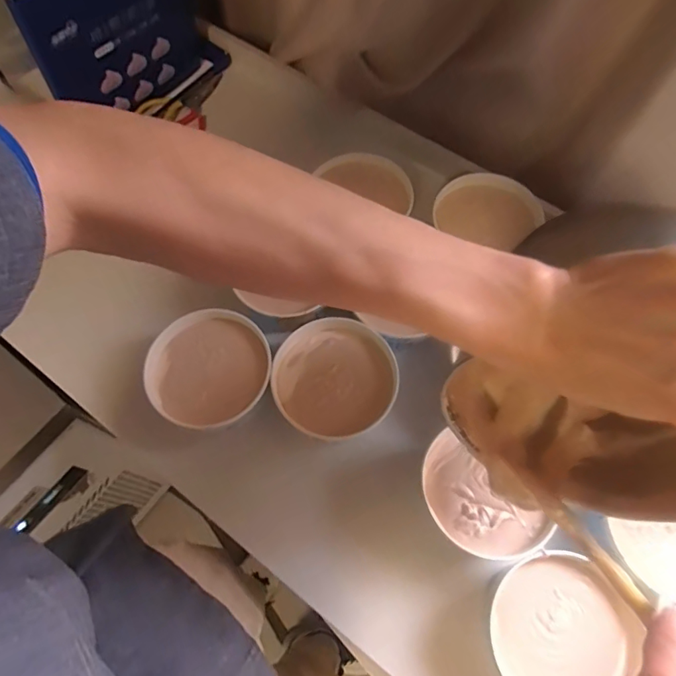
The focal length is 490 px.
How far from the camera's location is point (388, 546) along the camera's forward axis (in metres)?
0.62

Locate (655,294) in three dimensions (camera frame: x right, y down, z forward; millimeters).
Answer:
(148, -20, 227)

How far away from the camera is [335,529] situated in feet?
2.08

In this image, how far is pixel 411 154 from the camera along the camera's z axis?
0.85m

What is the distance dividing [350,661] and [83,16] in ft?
4.46

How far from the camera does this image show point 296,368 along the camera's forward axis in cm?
64.8

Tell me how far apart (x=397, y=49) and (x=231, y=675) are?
85.3 cm

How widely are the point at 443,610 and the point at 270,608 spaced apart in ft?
2.62

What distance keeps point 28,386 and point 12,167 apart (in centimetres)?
56.3

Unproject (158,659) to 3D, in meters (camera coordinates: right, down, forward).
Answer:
(-0.132, 0.236, 0.359)

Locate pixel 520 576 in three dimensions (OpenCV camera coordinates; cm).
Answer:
(19.8, 25.9, 52.9)

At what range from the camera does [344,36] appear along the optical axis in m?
0.81

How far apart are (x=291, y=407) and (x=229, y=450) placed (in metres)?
0.11

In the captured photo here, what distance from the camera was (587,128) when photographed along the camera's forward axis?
0.74 m

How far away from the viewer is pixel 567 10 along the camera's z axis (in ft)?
1.98

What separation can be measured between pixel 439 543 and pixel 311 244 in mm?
504

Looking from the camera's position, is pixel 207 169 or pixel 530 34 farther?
pixel 530 34

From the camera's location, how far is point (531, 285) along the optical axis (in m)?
0.25

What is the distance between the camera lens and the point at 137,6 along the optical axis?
732mm

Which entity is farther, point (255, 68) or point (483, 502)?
point (255, 68)

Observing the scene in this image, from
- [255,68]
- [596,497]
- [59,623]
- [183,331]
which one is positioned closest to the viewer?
[59,623]

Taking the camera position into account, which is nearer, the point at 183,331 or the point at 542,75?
the point at 183,331

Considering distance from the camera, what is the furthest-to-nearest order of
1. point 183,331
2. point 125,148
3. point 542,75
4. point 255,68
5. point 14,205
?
point 255,68
point 542,75
point 183,331
point 125,148
point 14,205
